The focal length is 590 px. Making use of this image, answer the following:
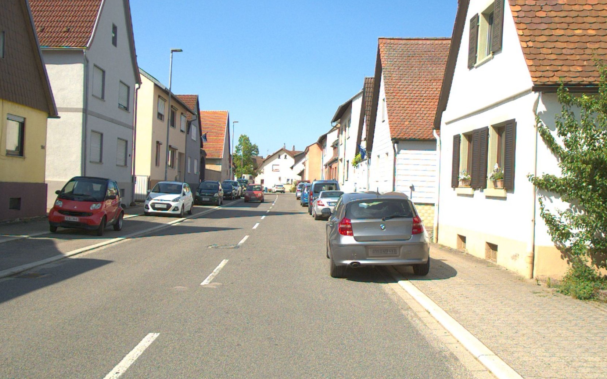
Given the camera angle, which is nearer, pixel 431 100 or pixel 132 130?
pixel 431 100

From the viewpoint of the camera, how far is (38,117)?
20497 mm

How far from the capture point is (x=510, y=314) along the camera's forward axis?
7.32 m

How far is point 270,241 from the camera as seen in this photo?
54.2 feet

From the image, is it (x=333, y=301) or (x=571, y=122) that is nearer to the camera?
(x=333, y=301)

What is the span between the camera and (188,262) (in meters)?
12.1

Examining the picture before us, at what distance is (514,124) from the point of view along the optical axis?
36.7ft

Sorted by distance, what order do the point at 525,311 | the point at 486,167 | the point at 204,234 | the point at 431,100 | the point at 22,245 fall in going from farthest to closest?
the point at 431,100 → the point at 204,234 → the point at 22,245 → the point at 486,167 → the point at 525,311

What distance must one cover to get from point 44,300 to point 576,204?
826cm

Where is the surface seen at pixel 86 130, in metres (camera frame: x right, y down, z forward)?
(-9.05, -2.36, 24.95)

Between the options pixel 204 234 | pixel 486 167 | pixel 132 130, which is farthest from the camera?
pixel 132 130

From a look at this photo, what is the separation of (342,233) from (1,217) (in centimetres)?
1282

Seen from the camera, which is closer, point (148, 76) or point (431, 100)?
point (431, 100)

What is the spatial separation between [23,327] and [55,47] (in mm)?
20823

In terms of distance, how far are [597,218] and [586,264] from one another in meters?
1.25

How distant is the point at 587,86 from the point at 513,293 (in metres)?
3.49

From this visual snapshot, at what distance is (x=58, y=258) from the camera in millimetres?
12122

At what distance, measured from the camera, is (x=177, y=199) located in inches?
1042

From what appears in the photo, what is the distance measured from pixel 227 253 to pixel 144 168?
82.7ft

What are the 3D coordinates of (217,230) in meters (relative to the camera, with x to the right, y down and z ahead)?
(-2.93, 1.33, 20.30)

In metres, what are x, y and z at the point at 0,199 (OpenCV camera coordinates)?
(-9.09, 0.30, 18.03)

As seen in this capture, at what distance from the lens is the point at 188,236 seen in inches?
720

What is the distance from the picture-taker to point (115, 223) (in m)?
18.0
